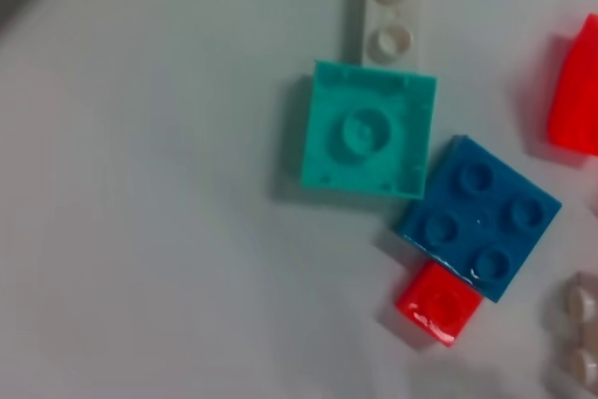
Input: If only the left half of the picture were blacked out, would the blue block at column 482, row 217 be mostly blacked out too?
Output: no
Input: If this photo were flipped left to right, which half would the blue block at column 482, row 217 appear in, left or right?
Output: left
